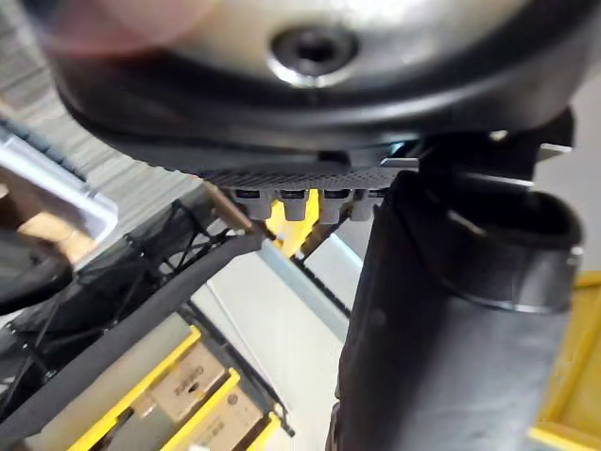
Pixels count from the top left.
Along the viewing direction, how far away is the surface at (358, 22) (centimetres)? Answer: 3.7 cm
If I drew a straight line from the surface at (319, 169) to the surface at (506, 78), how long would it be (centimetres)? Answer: 3.6 cm
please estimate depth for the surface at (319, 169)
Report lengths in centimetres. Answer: 6.4 cm
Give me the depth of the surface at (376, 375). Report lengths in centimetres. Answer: 5.3 cm
